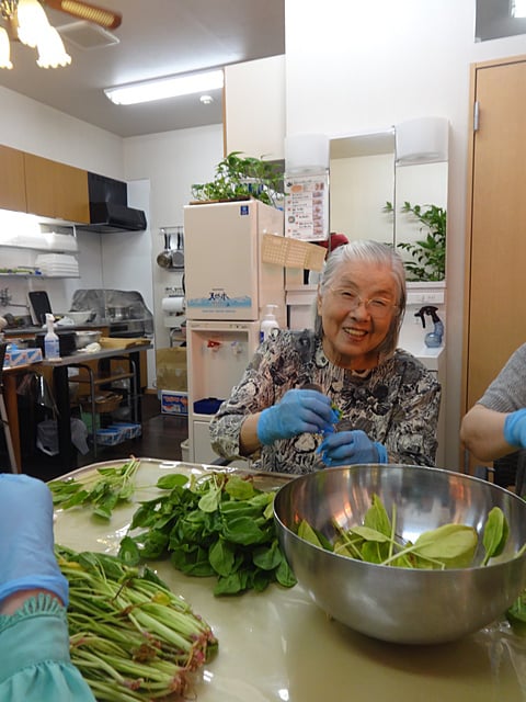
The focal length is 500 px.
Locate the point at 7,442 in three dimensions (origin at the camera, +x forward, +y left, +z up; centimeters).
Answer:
(307, 156, -56)

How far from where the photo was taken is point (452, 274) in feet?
9.21

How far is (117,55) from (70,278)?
2.42 meters

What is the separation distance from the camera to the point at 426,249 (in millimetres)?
2838

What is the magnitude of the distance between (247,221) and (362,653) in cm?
228

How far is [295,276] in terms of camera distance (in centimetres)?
313

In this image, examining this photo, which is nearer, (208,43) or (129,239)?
(208,43)

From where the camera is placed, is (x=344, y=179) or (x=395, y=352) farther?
(x=344, y=179)

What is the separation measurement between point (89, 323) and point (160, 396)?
1105mm

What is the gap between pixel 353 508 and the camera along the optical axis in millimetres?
878

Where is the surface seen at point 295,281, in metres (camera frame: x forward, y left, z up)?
(3.13, -0.20, 0.43)

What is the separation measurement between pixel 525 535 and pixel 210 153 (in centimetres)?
575

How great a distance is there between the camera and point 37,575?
0.51 metres

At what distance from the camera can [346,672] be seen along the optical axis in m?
0.59

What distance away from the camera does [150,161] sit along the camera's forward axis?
241 inches

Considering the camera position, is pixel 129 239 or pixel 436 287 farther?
pixel 129 239

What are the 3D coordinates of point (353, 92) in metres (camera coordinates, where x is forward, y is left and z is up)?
(2.94, -0.53, 1.51)

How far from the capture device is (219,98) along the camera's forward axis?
491cm

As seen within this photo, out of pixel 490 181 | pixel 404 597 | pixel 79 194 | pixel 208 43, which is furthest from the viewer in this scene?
pixel 79 194

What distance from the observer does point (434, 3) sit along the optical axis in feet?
8.92

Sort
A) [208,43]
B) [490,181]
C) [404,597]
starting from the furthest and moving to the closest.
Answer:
[208,43] → [490,181] → [404,597]

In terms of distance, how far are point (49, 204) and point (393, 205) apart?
144 inches

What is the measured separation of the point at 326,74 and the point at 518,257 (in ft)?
5.07
